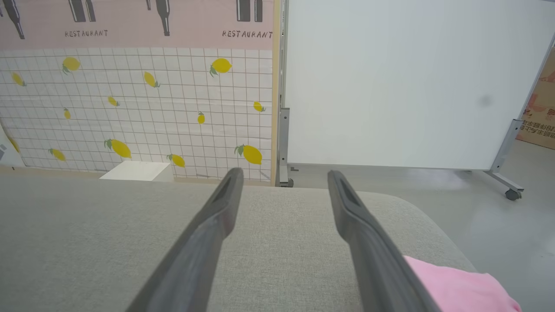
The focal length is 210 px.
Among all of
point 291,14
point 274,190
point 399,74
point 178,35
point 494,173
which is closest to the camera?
point 274,190

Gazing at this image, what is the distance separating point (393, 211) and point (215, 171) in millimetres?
758

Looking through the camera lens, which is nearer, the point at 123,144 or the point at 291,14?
the point at 291,14

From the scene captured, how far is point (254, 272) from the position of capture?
0.254 meters

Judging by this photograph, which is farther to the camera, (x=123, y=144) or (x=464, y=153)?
(x=464, y=153)

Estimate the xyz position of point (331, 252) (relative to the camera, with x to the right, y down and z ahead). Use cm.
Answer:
(7.2, 13.1, 28.6)

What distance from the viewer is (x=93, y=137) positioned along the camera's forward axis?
3.038ft

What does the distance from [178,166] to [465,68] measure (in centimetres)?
130.3

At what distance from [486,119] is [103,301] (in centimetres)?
139.9

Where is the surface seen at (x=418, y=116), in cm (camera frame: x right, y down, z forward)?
(64.2, -17.7, 96.9)

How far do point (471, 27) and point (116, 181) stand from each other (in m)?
1.287

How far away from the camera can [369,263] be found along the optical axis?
6.6cm

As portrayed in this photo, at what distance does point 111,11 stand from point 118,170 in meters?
0.605

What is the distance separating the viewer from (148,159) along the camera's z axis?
96.1cm

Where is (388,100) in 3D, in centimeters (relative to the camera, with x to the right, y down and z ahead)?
(49.0, -24.3, 94.5)

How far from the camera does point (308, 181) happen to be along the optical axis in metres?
1.099

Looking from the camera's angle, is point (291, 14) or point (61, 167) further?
point (61, 167)

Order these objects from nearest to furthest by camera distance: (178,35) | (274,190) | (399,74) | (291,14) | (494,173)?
1. (274,190)
2. (178,35)
3. (291,14)
4. (399,74)
5. (494,173)

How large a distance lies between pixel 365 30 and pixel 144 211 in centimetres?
94.6

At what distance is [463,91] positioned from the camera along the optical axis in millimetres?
911

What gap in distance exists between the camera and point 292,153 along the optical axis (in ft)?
3.543

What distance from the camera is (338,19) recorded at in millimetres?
822

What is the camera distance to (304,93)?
3.116ft
